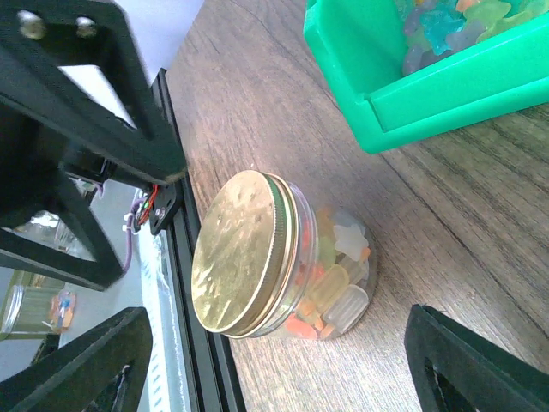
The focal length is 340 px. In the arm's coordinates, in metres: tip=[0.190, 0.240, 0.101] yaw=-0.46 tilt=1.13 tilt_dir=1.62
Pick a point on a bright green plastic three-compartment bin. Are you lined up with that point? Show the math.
Bright green plastic three-compartment bin: pixel (498, 76)
Spot straight below the gripper: (426, 345)
Error right in the picture ≈ 0.066 m
Error up in the picture ≈ 0.086 m
Picture right, in the arm's axes = (cos(yaw), sin(yaw)) = (cos(-0.46), sin(-0.46)) = (0.896, -0.444)
Picture up, in the arm's axes = (-sin(yaw), cos(yaw)) = (0.444, 0.896)
Move = error right × picture right + error up × picture up = 0.066 × (0.896, -0.444) + 0.086 × (0.444, 0.896) = (0.097, 0.048) m
Target = tip + move = (0.190, 0.240) + (0.097, 0.048) = (0.287, 0.288) m
Distance to move = √(0.097² + 0.048²) = 0.108 m
Lined up (within 0.02 m)? 0.108 ≥ 0.02, so no
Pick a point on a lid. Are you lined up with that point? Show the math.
Lid: pixel (243, 262)
Spot straight below the gripper: (426, 345)
Error right in the picture ≈ -0.046 m
Error up in the picture ≈ 0.034 m
Picture right, in the arm's axes = (cos(yaw), sin(yaw)) = (cos(-0.46), sin(-0.46)) = (0.896, -0.444)
Picture up, in the arm's axes = (-sin(yaw), cos(yaw)) = (0.444, 0.896)
Move = error right × picture right + error up × picture up = -0.046 × (0.896, -0.444) + 0.034 × (0.444, 0.896) = (-0.026, 0.051) m
Target = tip + move = (0.190, 0.240) + (-0.026, 0.051) = (0.164, 0.291) m
Distance to move = √((-0.026)² + 0.051²) = 0.057 m
Lined up (within 0.02 m)? 0.057 ≥ 0.02, so no
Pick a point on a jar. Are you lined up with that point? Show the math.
Jar: pixel (285, 268)
Spot straight below the gripper: (426, 345)
Error right in the picture ≈ -0.024 m
Error up in the picture ≈ 0.027 m
Picture right, in the arm's axes = (cos(yaw), sin(yaw)) = (cos(-0.46), sin(-0.46)) = (0.896, -0.444)
Picture up, in the arm's axes = (-sin(yaw), cos(yaw)) = (0.444, 0.896)
Move = error right × picture right + error up × picture up = -0.024 × (0.896, -0.444) + 0.027 × (0.444, 0.896) = (-0.010, 0.035) m
Target = tip + move = (0.190, 0.240) + (-0.010, 0.035) = (0.180, 0.275) m
Distance to move = √((-0.010)² + 0.035²) = 0.036 m
Lined up (within 0.02 m)? 0.036 ≥ 0.02, so no
